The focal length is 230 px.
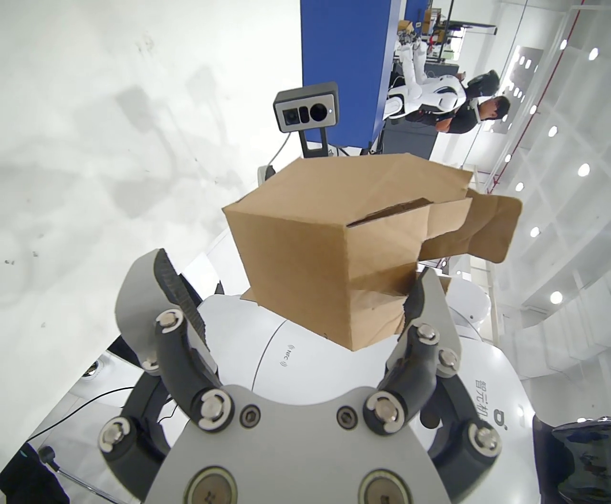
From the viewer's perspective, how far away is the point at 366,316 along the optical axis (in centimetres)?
11.7

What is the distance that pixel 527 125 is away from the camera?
17.521ft

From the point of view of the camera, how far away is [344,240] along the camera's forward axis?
92 mm

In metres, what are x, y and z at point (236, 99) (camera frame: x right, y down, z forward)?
(-0.104, -0.270, 0.378)

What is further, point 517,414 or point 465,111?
point 465,111

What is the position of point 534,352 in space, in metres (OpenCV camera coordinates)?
(4.950, 1.964, 4.382)

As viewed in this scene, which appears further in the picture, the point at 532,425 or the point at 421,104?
the point at 421,104

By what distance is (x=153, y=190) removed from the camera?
29.3cm

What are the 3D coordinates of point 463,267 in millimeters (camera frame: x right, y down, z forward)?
(4935, 255, 6627)

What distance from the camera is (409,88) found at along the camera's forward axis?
1.829 meters

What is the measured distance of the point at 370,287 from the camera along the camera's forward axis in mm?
108

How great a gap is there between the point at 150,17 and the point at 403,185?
32.9cm

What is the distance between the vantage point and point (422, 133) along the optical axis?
4.735m

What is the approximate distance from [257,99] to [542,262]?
23.159ft

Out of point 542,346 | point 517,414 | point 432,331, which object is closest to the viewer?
point 432,331

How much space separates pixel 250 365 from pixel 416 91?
2360 mm

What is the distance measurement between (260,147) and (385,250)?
45.9 cm

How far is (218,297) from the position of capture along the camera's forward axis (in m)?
0.519

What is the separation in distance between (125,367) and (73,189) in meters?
0.692

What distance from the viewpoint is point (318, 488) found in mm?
45

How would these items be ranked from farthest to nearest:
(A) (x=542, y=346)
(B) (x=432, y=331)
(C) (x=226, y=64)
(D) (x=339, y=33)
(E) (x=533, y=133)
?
1. (E) (x=533, y=133)
2. (A) (x=542, y=346)
3. (D) (x=339, y=33)
4. (C) (x=226, y=64)
5. (B) (x=432, y=331)

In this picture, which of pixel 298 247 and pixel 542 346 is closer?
pixel 298 247
